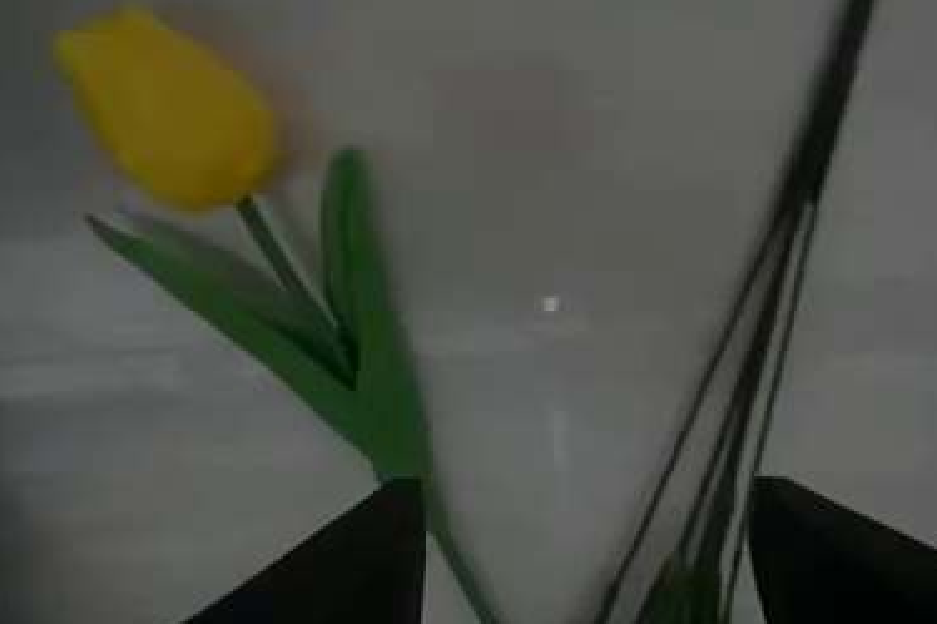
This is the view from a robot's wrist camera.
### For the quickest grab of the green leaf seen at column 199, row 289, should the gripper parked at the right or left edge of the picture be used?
left

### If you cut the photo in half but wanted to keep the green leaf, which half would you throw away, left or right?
right

